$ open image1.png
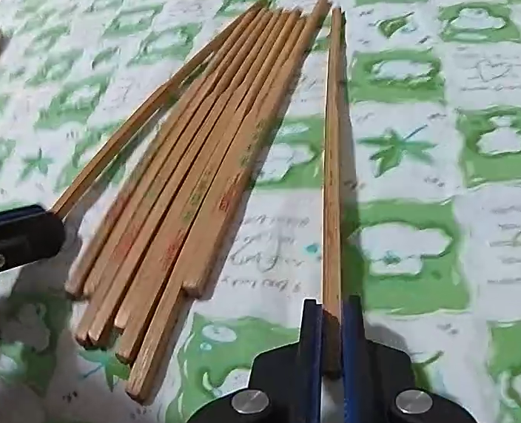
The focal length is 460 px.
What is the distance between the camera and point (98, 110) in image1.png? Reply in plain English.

The depth of point (98, 110) in image1.png is 24.3 cm.

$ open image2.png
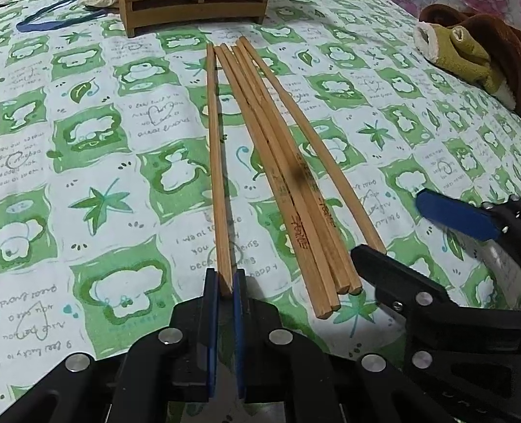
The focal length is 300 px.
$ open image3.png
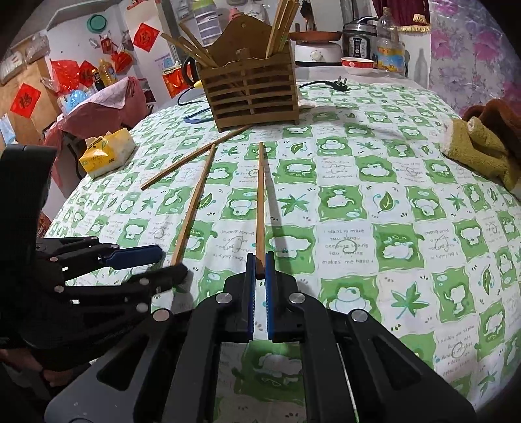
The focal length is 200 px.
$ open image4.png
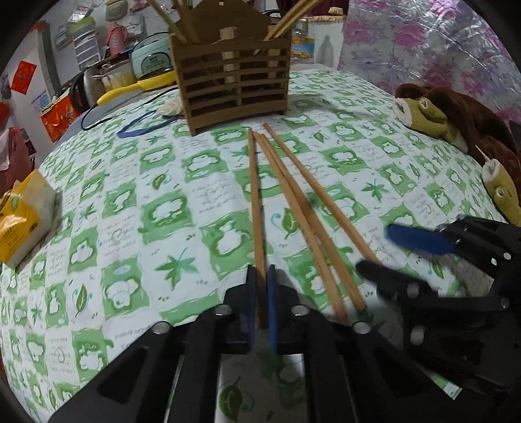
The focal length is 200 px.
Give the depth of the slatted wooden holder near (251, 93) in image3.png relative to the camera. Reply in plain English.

In camera coordinates, the slatted wooden holder near (251, 93) in image3.png has a depth of 27.4 cm.

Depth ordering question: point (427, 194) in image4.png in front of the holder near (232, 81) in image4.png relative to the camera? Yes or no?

yes

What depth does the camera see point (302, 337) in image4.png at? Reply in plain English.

Point (302, 337) in image4.png has a depth from the camera of 6.9 cm.

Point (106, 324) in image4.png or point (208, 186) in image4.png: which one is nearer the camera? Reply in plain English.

Of point (106, 324) in image4.png and point (208, 186) in image4.png, nearest the camera position is point (106, 324) in image4.png.

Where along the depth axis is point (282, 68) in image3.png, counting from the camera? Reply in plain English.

Measured from the camera, point (282, 68) in image3.png is 23.4 cm away.

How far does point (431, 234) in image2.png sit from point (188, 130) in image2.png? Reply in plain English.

The distance separating point (188, 130) in image2.png and point (431, 234) in image2.png is roughly 16.2 cm.

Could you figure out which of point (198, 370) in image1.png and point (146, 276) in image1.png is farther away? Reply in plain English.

Checking point (198, 370) in image1.png against point (146, 276) in image1.png, the farther from the camera turns out to be point (146, 276) in image1.png.

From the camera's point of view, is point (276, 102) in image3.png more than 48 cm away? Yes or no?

no

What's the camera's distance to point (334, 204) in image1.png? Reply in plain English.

The depth of point (334, 204) in image1.png is 15.4 cm.

